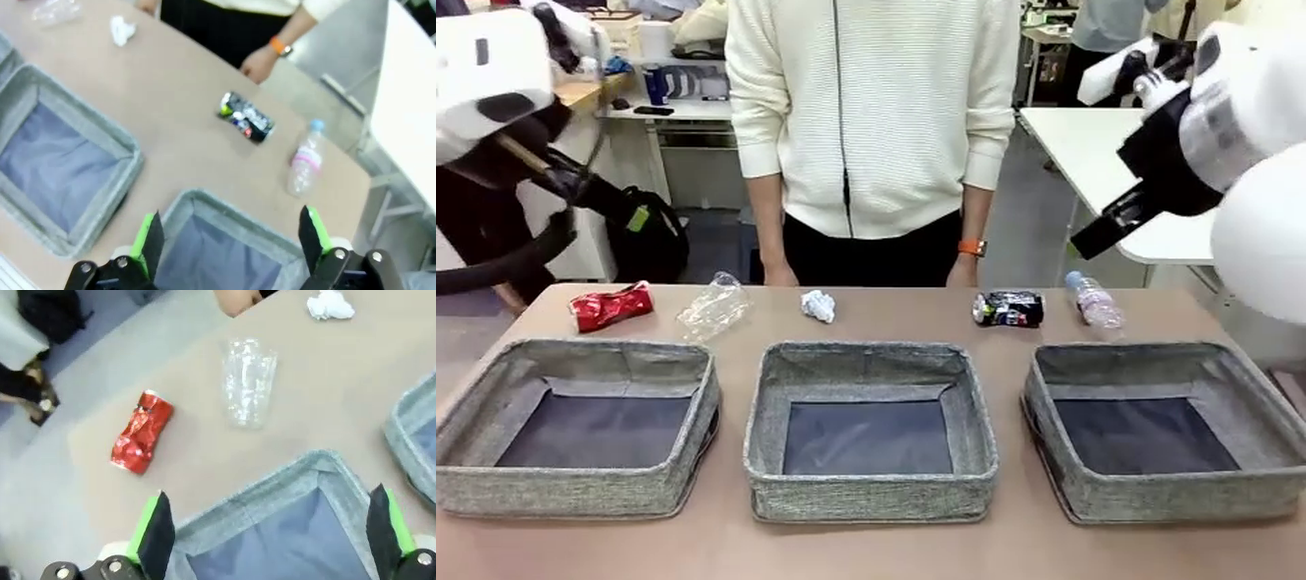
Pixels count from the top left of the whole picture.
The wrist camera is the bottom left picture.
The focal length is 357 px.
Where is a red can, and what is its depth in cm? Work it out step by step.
Pixel: (140, 445)
Endpoints: (124, 468), (160, 397)
Apparent size = sqrt((160 - 124)^2 + (468 - 397)^2) = 80 px
True size ≈ 12.0 cm
Distance from the camera = focal length * true size / apparent size = 357 * 12.0 / 80 = 53.5 cm
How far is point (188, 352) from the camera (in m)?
0.592
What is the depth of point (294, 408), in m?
0.505
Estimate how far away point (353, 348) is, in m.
0.509
